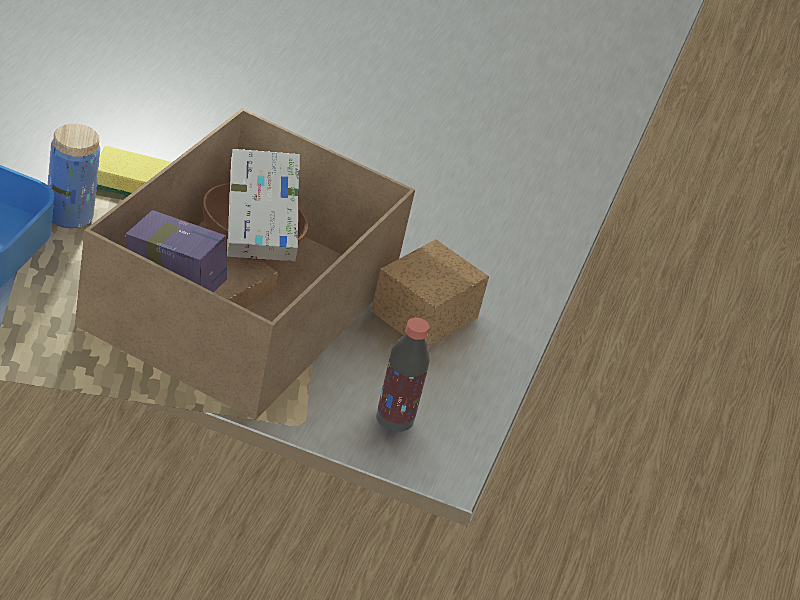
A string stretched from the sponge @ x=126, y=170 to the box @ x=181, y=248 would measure 0.41 meters.
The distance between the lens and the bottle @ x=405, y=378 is 2.55 meters.
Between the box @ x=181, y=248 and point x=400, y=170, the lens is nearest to the box @ x=181, y=248.
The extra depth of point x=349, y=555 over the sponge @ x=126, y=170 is 0.53 meters.
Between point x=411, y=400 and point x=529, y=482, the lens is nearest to point x=411, y=400.
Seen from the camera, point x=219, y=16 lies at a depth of 3.37 meters.
